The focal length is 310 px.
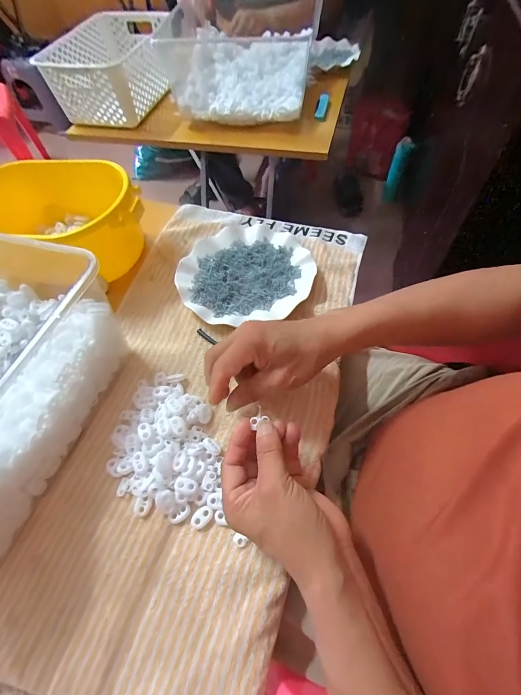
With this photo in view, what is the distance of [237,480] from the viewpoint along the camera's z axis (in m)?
0.261

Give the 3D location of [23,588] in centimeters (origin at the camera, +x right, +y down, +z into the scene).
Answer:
(-21.9, 22.3, 27.7)

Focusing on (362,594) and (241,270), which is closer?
(362,594)

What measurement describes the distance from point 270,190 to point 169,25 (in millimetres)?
442

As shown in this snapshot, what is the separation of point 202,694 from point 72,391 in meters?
0.279

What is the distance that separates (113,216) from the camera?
15.71 inches

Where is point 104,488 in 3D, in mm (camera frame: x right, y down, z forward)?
(-164, 149, 321)

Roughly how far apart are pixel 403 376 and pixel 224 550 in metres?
0.277

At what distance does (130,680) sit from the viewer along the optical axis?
0.235m

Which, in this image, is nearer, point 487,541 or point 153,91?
point 487,541

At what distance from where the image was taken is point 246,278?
0.447 m

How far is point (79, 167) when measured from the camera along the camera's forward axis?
47.1 cm

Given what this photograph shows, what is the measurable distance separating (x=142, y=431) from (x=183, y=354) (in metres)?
0.109

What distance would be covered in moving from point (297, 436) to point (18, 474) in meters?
0.246

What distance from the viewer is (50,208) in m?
0.510

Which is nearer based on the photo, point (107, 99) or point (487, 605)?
point (487, 605)

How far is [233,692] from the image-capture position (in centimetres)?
22.7

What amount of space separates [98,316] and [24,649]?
11.81 inches

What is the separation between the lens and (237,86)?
0.704 meters

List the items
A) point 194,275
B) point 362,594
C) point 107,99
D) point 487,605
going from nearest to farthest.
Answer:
point 487,605, point 362,594, point 194,275, point 107,99

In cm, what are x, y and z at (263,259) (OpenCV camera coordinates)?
(0.4, -12.3, 45.8)

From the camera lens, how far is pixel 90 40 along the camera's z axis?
2.611 ft

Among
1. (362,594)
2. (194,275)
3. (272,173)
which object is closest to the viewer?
(362,594)
